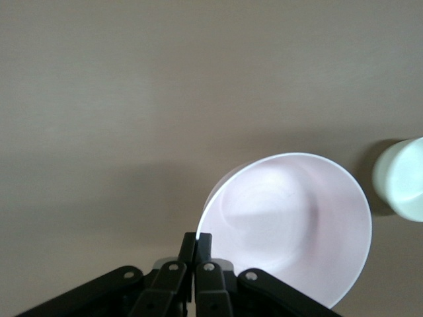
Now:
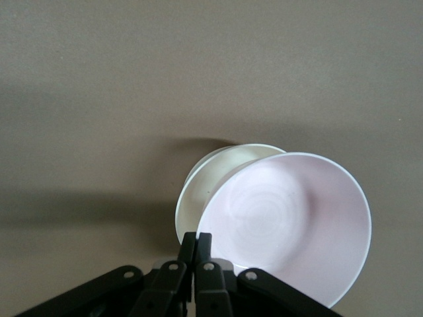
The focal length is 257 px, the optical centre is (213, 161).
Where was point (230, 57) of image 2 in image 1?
[393, 90]
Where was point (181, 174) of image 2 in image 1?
[372, 164]
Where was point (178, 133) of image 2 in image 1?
[368, 139]
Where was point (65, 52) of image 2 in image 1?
[308, 109]
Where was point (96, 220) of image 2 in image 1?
hidden
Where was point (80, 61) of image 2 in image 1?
[315, 112]
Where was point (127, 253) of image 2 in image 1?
hidden
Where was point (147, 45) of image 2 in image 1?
[347, 95]
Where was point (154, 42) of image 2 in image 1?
[350, 93]
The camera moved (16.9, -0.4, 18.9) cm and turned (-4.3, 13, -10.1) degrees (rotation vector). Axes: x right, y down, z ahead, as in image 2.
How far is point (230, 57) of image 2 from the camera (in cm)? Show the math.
Match in image 1: (393, 90)
Lens distortion: small
Without the rotation = (393, 90) rotated by (4.3, -13, 10.1) degrees = (329, 104)
Shift in x = 329 - 230 = 99 px
Pixels from centre = 329 - 213 = 116 px
Depth = (focal length · move right - pixels from centre · move ahead) / shift = (257 · 16.9 - 116 · 18.9) / 99 = (4343.3 - 2192.4) / 99 = 2150.9 / 99 = 21.7 cm
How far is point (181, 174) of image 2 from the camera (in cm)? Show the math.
Match in image 1: (372, 164)
Lens distortion: small
Without the rotation = (372, 164) rotated by (4.3, -13, 10.1) degrees = (299, 166)
Shift in x = 299 - 181 = 118 px
Pixels from centre = 299 - 213 = 86 px
Depth = (focal length · move right - pixels from centre · move ahead) / shift = (257 · 16.9 - 86 · 18.9) / 118 = (4343.3 - 1625.4) / 118 = 2717.9 / 118 = 23.0 cm
